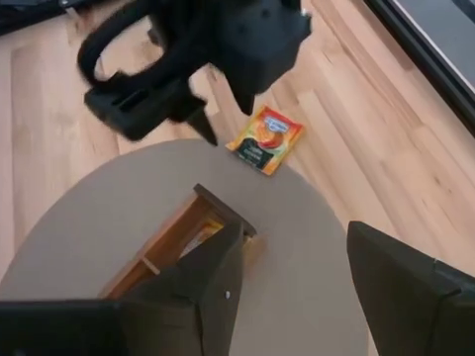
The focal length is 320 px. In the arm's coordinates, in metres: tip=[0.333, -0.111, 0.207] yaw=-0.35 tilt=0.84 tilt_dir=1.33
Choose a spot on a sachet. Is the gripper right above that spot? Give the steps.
Sachet: pixel (266, 138)
Spot straight below the gripper: (308, 303)
Error right in the picture ≈ -0.039 m
Error up in the picture ≈ 0.183 m
Picture right, in the arm's axes = (cos(yaw), sin(yaw)) = (cos(-0.35), sin(-0.35)) = (0.939, -0.343)
Picture up, in the arm's axes = (-sin(yaw), cos(yaw)) = (0.343, 0.939)
Move = error right × picture right + error up × picture up = -0.039 × (0.939, -0.343) + 0.183 × (0.343, 0.939) = (0.026, 0.185) m
Goal = tip + move = (0.333, -0.111) + (0.026, 0.185) = (0.359, 0.074) m
Length of the move = √(0.026² + 0.185²) = 0.187 m
Lined up (within 0.02 m)? 0.187 ≥ 0.02, so no
